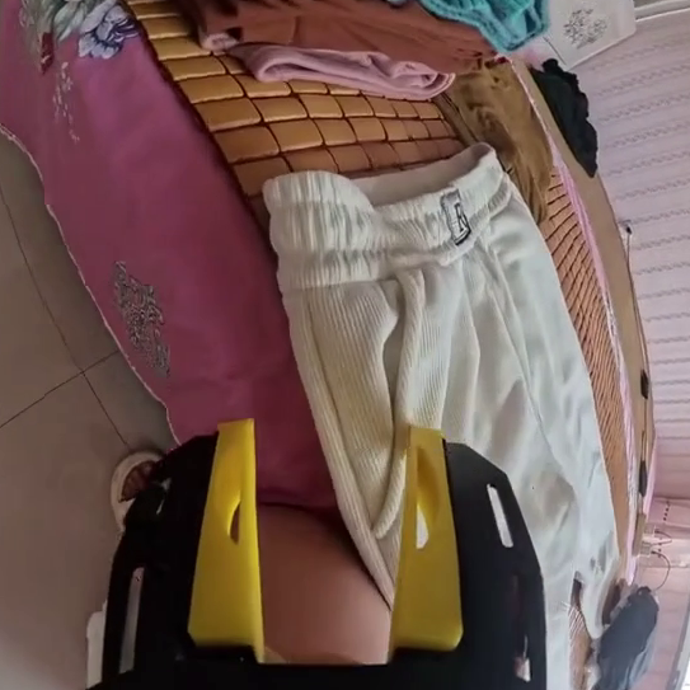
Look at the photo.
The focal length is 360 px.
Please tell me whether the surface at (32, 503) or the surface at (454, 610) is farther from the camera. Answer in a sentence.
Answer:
The surface at (32, 503) lies farther out.
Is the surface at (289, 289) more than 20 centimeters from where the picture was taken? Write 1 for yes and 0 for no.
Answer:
0
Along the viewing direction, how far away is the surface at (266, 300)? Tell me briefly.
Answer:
Depth: 18.4 centimeters.
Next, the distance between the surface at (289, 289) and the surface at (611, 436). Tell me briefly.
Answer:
About 83.5 centimeters apart.
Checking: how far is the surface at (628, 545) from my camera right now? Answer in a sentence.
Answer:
It's about 87.8 centimeters away.
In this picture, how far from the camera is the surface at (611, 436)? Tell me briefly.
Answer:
Somewhere near 66.6 centimeters.
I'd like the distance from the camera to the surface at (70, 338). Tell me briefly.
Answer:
Looks like 48.0 centimeters.
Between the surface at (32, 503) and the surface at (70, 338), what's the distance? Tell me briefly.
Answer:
Estimated: 27.2 centimeters.
